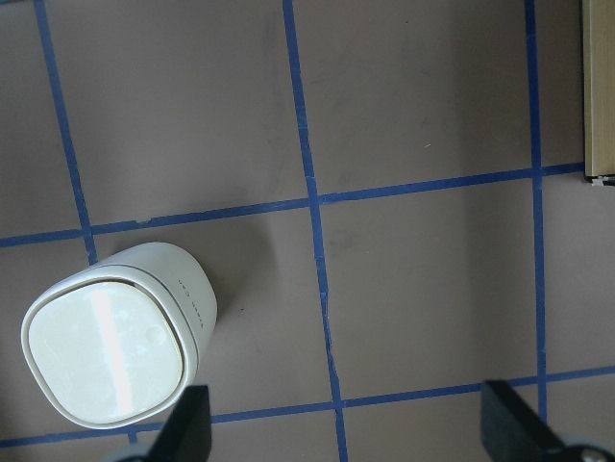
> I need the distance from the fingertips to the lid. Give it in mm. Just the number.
265
